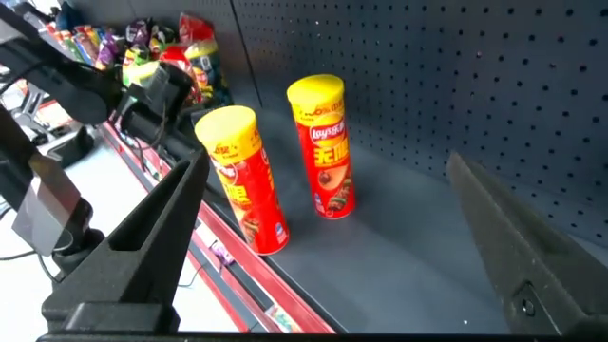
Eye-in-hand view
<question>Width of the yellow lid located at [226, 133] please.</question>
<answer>Roughly 0.057 m</answer>
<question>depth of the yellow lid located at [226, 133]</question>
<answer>Roughly 0.319 m</answer>
